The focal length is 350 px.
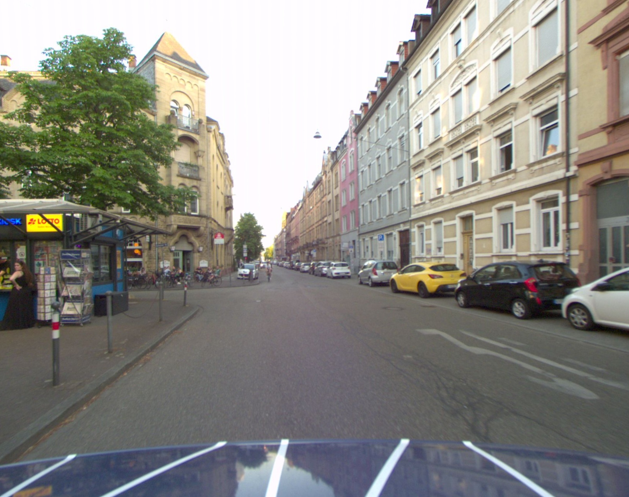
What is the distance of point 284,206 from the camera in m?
47.1

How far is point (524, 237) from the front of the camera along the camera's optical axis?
50.9ft

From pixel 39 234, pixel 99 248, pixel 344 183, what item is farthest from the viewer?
pixel 344 183

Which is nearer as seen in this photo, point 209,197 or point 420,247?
point 420,247

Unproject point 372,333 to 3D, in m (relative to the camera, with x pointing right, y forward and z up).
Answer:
(1.26, 8.10, -1.93)

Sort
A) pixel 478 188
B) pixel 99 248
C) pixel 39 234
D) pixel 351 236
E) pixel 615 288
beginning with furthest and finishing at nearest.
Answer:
pixel 351 236 > pixel 478 188 > pixel 99 248 > pixel 39 234 > pixel 615 288

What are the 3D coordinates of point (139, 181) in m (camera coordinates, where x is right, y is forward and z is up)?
(-7.17, 13.93, 2.68)

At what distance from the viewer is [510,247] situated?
1669cm

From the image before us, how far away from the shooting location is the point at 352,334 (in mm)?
7988

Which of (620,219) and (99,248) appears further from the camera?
(620,219)

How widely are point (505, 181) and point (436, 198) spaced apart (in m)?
5.93

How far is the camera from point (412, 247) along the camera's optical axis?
26.2 meters

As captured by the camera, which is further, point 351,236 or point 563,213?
point 351,236

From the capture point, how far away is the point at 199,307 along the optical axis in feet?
43.3

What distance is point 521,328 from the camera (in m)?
8.87

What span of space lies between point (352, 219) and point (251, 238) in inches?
1197

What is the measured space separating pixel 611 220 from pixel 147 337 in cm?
1419

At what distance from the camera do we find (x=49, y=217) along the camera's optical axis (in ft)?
22.8

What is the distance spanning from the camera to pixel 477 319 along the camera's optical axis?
10.1 metres

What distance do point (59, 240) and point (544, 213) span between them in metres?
16.5

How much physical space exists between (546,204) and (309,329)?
11.9 metres

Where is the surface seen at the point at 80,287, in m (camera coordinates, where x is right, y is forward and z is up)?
(-5.51, 7.86, -0.91)

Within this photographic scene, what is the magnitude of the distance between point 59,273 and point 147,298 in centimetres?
957
